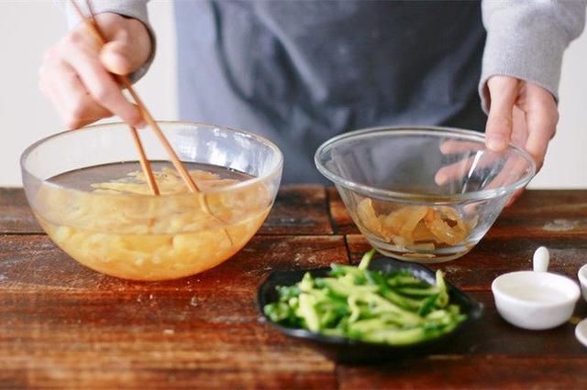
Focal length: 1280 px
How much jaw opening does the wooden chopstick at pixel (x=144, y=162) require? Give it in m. Roughly 0.007 m.
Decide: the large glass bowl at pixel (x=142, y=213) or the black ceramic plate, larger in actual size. The large glass bowl.
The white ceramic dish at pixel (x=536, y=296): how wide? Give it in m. Roughly 0.066 m.
